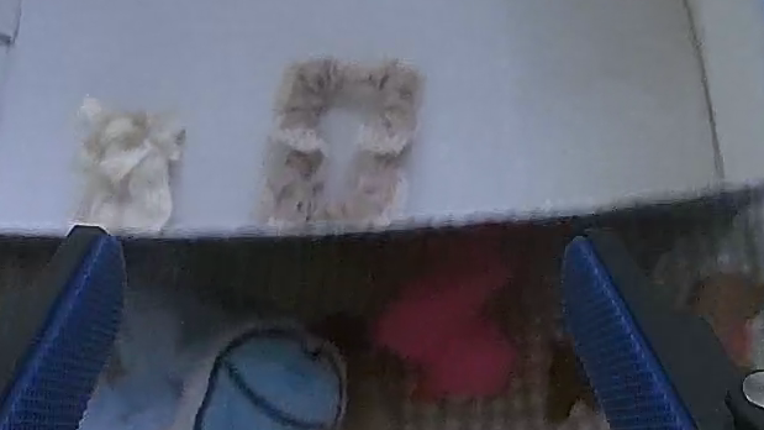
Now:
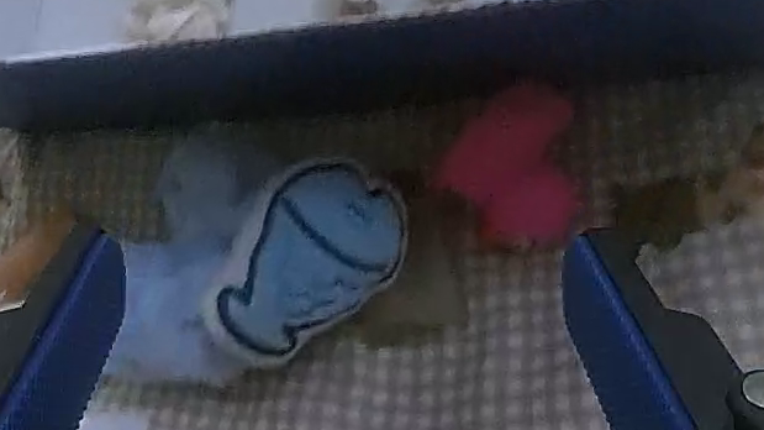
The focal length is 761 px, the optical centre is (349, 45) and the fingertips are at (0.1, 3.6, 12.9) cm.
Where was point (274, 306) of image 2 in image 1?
out of view
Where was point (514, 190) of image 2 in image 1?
[451, 348]
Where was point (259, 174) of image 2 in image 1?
[204, 328]
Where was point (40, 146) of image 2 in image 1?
out of view
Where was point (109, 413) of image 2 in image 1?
out of view
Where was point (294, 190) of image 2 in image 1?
[236, 355]
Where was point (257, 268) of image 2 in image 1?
[201, 428]
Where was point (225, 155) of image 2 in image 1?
[171, 307]
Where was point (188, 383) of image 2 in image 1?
out of view
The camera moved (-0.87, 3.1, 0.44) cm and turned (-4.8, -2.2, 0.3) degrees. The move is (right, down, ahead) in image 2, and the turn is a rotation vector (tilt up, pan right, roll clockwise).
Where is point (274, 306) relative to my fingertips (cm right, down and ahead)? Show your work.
In image 1: out of view, so can't triangulate
Depth by eye ≈ 19.2 cm
Right of the camera ≈ -2.0 cm
Down from the camera ≈ 6.9 cm
Offset = (right, down, depth) - fingertips = (-2.0, 6.9, 19.2) - (0.1, 3.6, 12.9) = (-2.1, 3.3, 6.3) cm
Between the fingers? no
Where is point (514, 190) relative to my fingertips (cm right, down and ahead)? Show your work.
In image 1: (451, 348)
Lens distortion: too large to triangulate
Depth by eye ≈ 21.4 cm
Right of the camera ≈ 4.8 cm
Down from the camera ≈ 4.2 cm
Offset = (right, down, depth) - fingertips = (4.8, 4.2, 21.4) - (0.1, 3.6, 12.9) = (4.7, 0.6, 8.5) cm
Between the fingers? no
